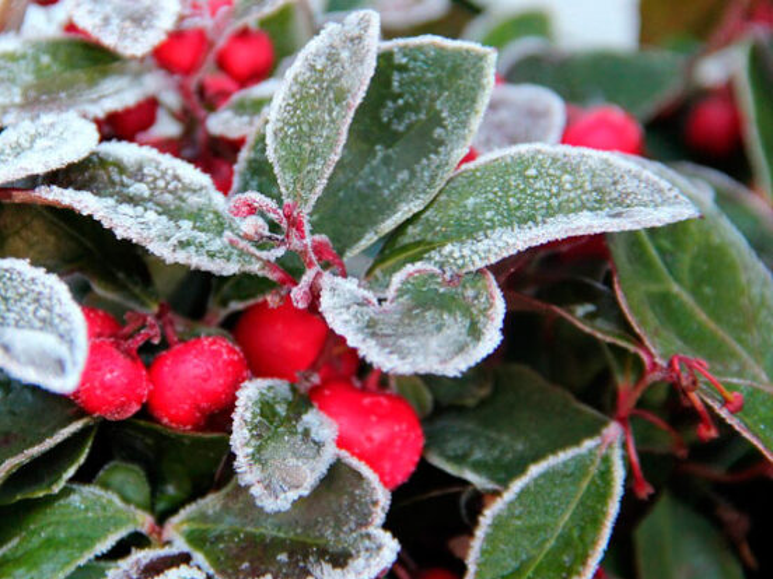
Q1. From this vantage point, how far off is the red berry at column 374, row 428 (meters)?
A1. Close to 0.124 meters.

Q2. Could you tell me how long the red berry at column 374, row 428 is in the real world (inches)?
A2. I'd say 0.4 inches.

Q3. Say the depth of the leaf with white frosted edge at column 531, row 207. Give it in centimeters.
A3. Maybe 11.9 centimeters.

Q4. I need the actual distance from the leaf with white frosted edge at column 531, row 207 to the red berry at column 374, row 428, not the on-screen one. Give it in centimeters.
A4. Roughly 2.3 centimeters in a straight line.

